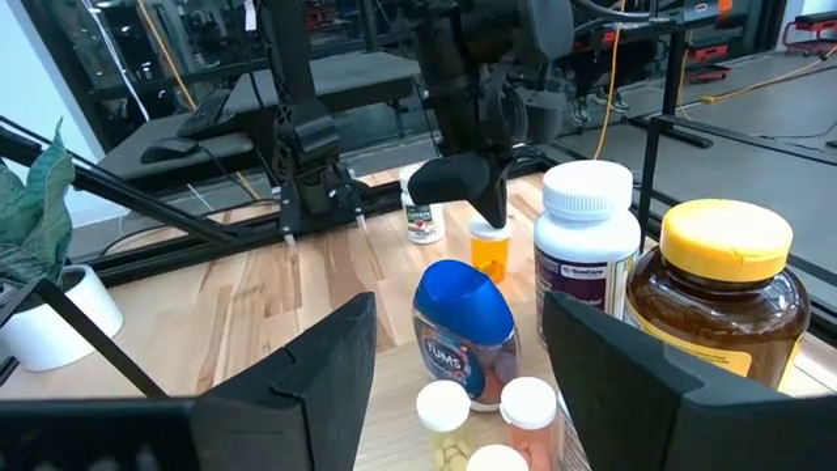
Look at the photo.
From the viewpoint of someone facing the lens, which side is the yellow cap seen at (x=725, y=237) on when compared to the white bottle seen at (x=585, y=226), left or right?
left

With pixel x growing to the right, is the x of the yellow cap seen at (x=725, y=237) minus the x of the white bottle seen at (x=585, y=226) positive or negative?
positive

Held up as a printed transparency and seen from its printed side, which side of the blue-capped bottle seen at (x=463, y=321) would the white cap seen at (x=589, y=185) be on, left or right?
right

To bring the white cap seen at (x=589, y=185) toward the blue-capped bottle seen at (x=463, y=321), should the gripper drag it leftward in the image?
yes

